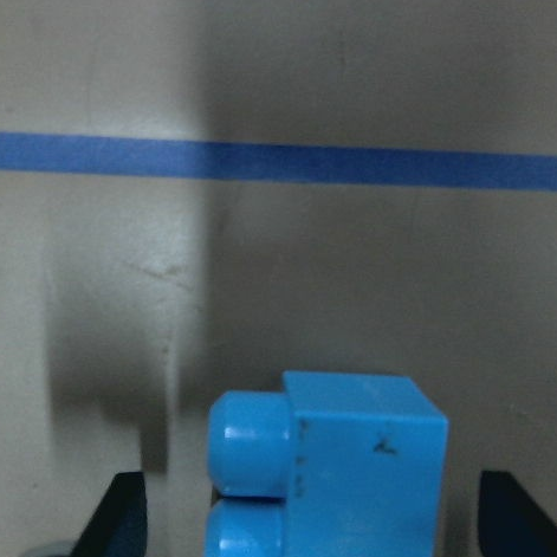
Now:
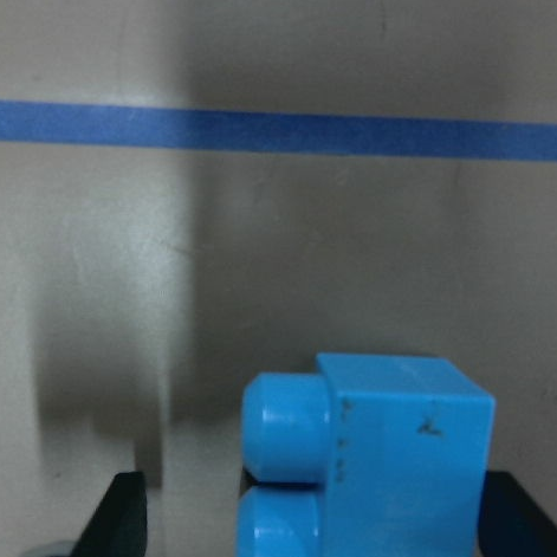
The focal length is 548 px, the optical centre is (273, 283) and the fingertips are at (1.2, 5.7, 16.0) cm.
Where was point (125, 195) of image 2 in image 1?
[96, 220]
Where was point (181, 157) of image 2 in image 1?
[150, 184]
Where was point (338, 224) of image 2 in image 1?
[302, 248]
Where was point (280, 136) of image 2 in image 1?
[244, 165]
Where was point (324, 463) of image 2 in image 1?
[285, 479]
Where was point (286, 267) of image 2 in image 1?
[253, 289]
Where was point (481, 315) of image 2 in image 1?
[443, 335]
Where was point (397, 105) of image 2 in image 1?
[358, 136]
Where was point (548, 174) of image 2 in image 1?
[504, 201]
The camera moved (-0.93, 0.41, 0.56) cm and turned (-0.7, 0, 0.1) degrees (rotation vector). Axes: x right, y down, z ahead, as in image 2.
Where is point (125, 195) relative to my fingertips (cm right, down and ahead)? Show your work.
In image 1: (96, 220)
Lens distortion: small
With the camera's turn undone = (96, 220) rotated by (0.7, 0, -0.1) degrees = (96, 214)
Shift in x = 96 - 125 = -29 px
Pixels from centre = 96 - 273 = -177 px
Depth = (focal length * move right - pixels from centre * move ahead) / shift = (548 * (-0.93) - (-177) * 0.56) / (-29) = (-509.64 - (-99.12)) / (-29) = -410.52 / (-29) = 14.2 cm
Right of the camera = (x - centre x) * depth / focal length = (125 - 273) * 14.2 / 548 = -3.8 cm
Down from the camera = (y - centre y) * depth / focal length = (195 - 283) * 14.2 / 548 = -2.3 cm
Offset = (right, down, depth) - fingertips = (-3.8, -2.3, 14.2) - (1.2, 5.7, 16.0) = (-5.0, -8.0, -1.8) cm
Between the fingers? no
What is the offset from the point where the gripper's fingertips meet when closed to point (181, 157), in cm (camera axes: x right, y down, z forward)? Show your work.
In image 1: (150, 184)
Lens distortion: small
With the camera's turn undone = (150, 184) rotated by (0.7, 0, -0.1) degrees = (150, 177)
Shift in x = 150 - 181 = -31 px
Pixels from centre = 150 - 273 = -123 px
Depth = (focal length * move right - pixels from centre * move ahead) / shift = (548 * (-0.93) - (-123) * 0.56) / (-31) = (-509.64 - (-68.88)) / (-31) = -440.76 / (-31) = 14.2 cm
Right of the camera = (x - centre x) * depth / focal length = (181 - 273) * 14.2 / 548 = -2.4 cm
Down from the camera = (y - centre y) * depth / focal length = (157 - 283) * 14.2 / 548 = -3.3 cm
Offset = (right, down, depth) - fingertips = (-2.4, -3.3, 14.2) - (1.2, 5.7, 16.0) = (-3.6, -9.0, -1.8) cm
Between the fingers? no
